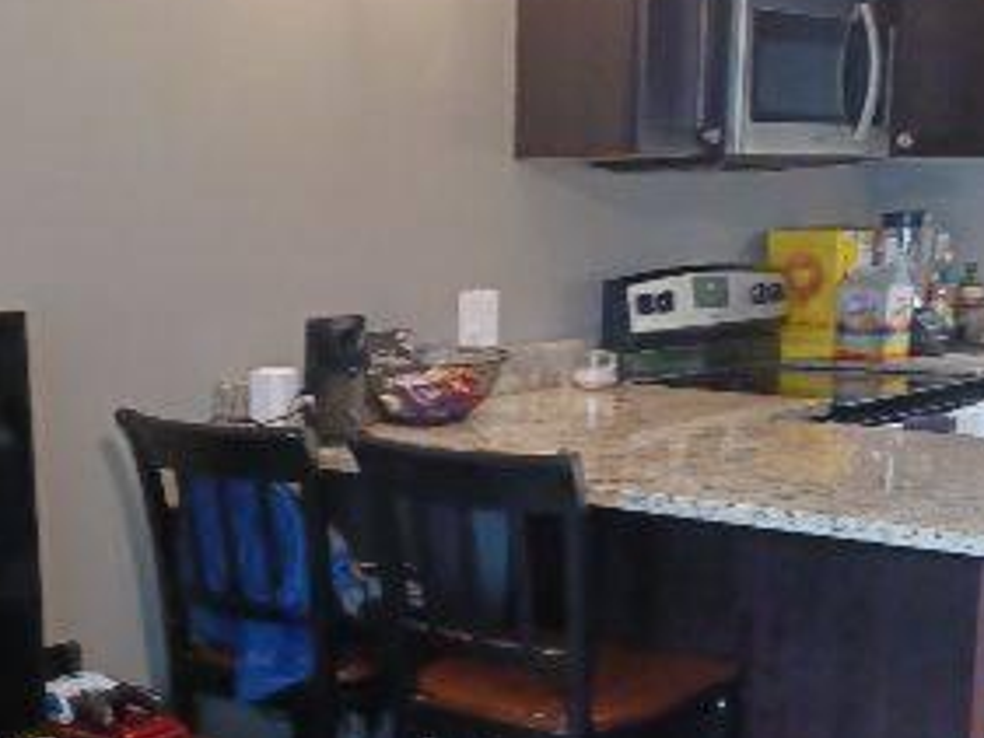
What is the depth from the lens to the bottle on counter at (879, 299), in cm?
446.9
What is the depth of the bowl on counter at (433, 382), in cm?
341.4
